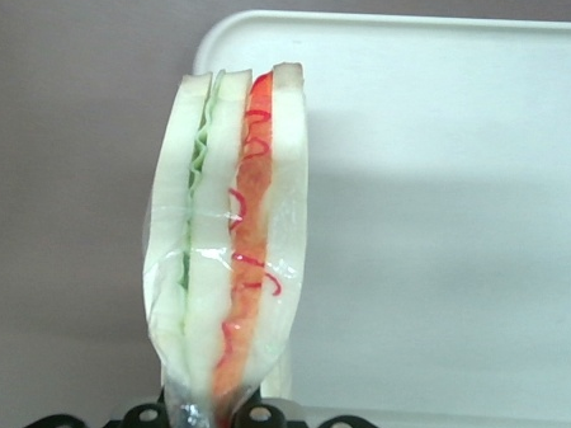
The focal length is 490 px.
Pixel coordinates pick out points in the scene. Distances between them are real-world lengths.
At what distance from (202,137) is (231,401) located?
7.6 centimetres

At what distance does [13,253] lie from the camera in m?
0.31

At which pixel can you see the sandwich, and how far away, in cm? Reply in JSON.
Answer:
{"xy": [229, 238], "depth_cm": 13.0}

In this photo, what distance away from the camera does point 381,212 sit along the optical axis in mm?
300

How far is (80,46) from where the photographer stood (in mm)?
275

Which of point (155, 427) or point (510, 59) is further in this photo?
point (510, 59)

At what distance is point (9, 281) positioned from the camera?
31.1cm

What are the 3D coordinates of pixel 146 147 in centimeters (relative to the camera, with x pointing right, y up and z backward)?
(-8.3, 3.9, -29.0)

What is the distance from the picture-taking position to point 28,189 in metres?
0.29

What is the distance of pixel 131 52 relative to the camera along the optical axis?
276 mm

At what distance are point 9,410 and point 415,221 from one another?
0.31 metres

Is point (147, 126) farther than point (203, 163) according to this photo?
Yes

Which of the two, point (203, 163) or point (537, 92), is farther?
point (537, 92)

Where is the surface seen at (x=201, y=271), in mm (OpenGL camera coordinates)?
(-22, -15, -127)

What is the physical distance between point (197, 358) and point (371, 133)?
196 millimetres

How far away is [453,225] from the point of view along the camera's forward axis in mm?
302

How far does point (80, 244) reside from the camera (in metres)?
0.30

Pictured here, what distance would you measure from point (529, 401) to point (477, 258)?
11.1 cm
